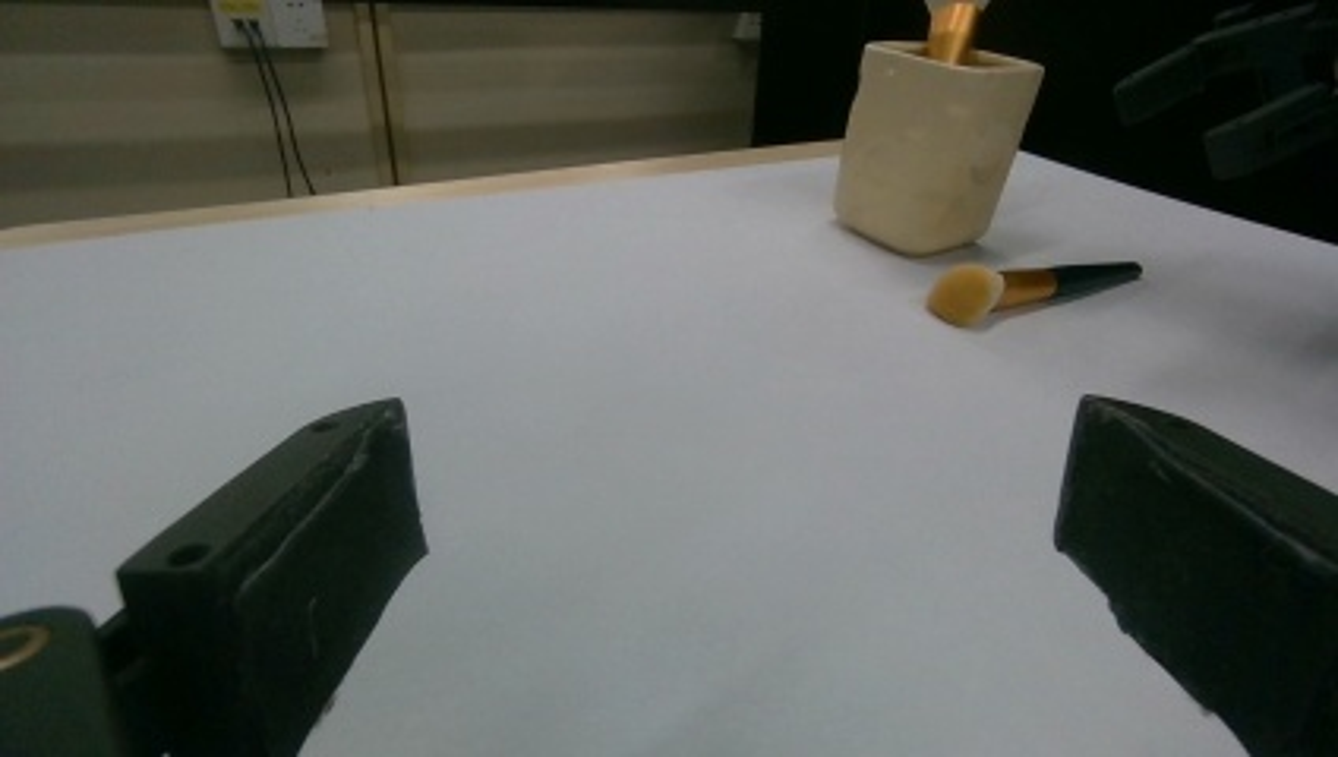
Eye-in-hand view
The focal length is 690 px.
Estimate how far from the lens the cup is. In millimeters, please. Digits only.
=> 379
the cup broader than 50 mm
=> Yes
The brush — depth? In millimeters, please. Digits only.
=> 363
